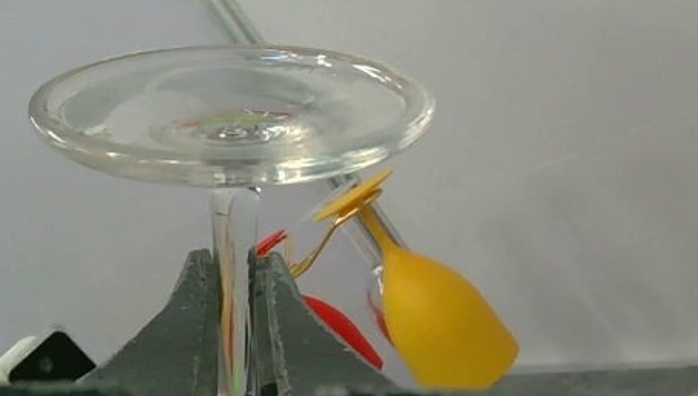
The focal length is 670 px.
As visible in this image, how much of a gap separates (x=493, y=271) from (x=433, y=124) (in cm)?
20.6

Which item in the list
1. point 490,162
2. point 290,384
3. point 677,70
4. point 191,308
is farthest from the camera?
point 490,162

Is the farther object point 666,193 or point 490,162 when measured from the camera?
point 490,162

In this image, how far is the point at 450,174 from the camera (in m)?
0.83

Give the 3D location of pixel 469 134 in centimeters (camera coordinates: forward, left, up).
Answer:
(78.3, -13.2, 7.2)

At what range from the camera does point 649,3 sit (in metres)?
0.59

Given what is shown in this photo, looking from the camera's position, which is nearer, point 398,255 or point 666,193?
point 398,255

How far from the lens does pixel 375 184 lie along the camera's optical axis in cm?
49.8

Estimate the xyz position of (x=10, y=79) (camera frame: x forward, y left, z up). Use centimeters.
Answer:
(74.8, 40.7, 14.3)

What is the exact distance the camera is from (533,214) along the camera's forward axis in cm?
78.2

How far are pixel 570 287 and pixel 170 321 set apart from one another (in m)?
0.76

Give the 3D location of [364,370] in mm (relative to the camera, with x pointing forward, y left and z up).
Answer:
(84, -2, -21)

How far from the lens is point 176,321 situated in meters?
0.10

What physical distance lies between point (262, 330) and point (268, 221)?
0.79 metres

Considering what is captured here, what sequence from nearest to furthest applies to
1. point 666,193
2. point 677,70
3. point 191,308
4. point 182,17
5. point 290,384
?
1. point 290,384
2. point 191,308
3. point 677,70
4. point 666,193
5. point 182,17

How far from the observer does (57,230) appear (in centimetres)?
73.2

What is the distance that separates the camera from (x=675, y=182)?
654mm

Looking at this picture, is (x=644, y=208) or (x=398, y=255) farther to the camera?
(x=644, y=208)

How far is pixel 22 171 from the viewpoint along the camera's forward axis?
72.7cm

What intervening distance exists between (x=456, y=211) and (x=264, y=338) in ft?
2.55

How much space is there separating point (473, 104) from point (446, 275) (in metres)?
0.29

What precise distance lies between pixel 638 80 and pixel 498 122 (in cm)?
15.5

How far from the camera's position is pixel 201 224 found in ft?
2.72
